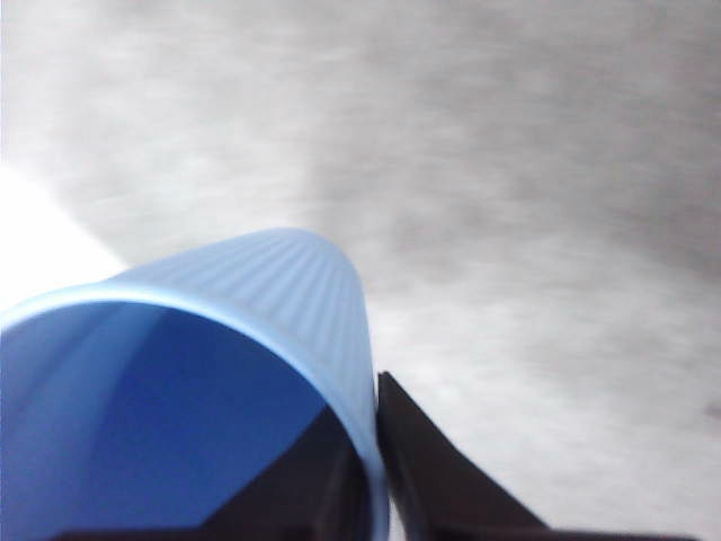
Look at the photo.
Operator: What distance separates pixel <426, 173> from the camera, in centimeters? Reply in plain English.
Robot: Approximately 19.9 cm.
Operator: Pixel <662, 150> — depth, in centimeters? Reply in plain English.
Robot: I'd estimate 16.0 cm.
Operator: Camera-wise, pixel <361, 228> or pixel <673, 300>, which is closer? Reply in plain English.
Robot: I'd say pixel <673, 300>.
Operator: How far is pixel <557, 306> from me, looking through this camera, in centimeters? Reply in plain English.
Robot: Approximately 18.7 cm.
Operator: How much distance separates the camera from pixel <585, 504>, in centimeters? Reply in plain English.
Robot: Estimated at 19.9 cm.
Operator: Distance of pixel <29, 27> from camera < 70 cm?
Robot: Yes
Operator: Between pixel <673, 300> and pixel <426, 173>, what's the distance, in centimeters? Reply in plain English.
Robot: Just about 9.6 cm.
